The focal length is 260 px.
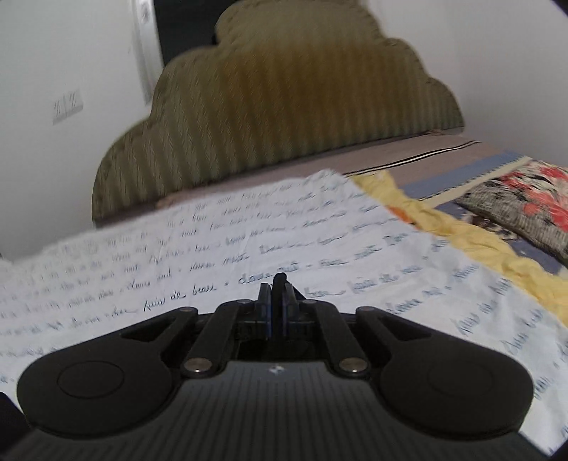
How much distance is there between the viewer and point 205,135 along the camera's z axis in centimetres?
98.0

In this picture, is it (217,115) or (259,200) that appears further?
(217,115)

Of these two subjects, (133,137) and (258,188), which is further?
(133,137)

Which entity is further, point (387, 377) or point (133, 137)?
point (133, 137)

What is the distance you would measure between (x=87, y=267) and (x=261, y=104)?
0.858 meters

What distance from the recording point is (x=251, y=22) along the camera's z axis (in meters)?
0.852

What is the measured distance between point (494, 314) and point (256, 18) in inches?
47.18

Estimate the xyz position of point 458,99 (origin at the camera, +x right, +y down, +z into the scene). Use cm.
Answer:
(121.8, -83.5, 130.5)

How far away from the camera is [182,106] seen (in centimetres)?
91.0

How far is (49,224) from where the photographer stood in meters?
0.913

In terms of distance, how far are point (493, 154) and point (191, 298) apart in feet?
3.916

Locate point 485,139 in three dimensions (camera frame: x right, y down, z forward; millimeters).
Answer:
(1340, -546, 1234)

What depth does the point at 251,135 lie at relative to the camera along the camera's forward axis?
40.64 inches

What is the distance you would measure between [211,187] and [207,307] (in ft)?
2.441

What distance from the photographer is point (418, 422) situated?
3.6 centimetres

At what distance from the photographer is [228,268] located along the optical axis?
0.410m

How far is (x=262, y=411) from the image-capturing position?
0.042m

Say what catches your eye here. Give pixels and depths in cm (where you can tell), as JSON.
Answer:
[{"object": "floral cushion", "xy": [525, 202]}, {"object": "handwriting sheet", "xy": [248, 248], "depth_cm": 45.5}, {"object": "yellow cloth", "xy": [461, 237], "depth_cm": 36.0}, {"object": "headboard", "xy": [284, 106], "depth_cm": 102.3}]
